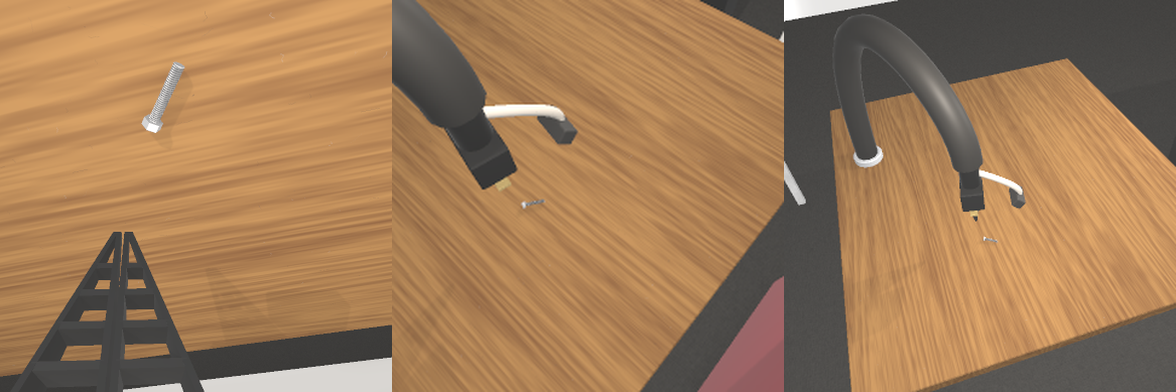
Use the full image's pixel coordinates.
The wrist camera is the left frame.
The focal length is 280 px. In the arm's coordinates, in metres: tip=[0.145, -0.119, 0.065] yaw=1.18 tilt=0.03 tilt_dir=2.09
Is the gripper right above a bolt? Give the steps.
Bolt: at (162, 99)
Where the gripper would land: (128, 144)
Gap right in the picture: about 0.018 m
Gap up in the picture: about 0.031 m
Picture right, in the arm's axes = (cos(yaw), sin(yaw)) = (cos(1.18), sin(1.18)) = (0.381, 0.925)
Picture up, in the arm's axes = (-sin(yaw), cos(yaw)) = (-0.925, 0.381)
Move = gap right * picture right + gap up * picture up = 0.018 * (0.381, 0.925) + 0.031 * (-0.925, 0.381) = (-0.022, 0.028) m
Goal = tip + move = (0.145, -0.119) + (-0.022, 0.028) = (0.123, -0.091) m
Distance to move = sqrt((-0.022)^2 + 0.028^2) = 0.036 m
Lined up (within 0.02 m)? 0.036 >= 0.02, so no
